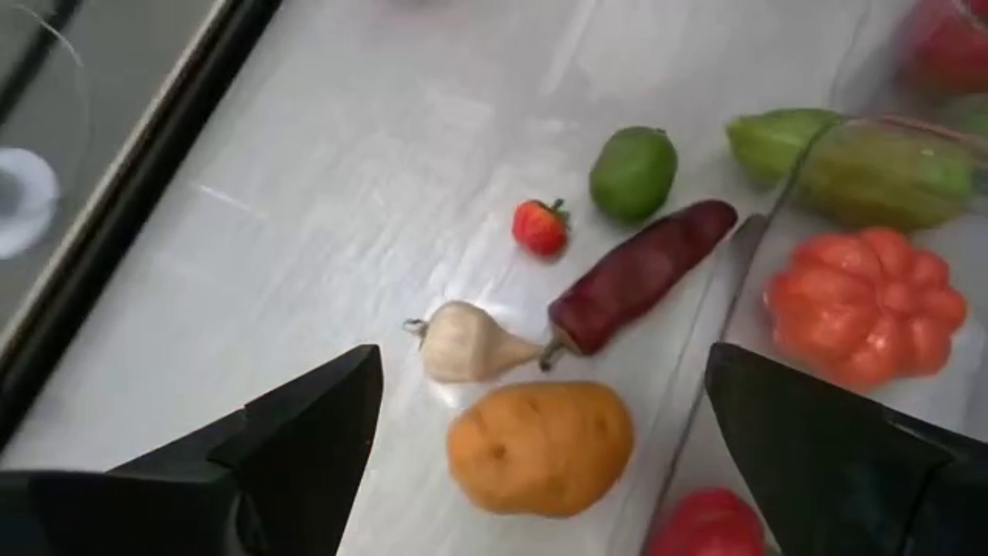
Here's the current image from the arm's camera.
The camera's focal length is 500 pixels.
[request] To have a horizontal scan of the image reach the green lime only after the white bulb, should it begin at the left or right edge?
[reply] Left.
[request] If a robot used the green lime's position as its estimate of where the white bulb is, which way would that estimate be off in the image, right or left?
[reply] Right.
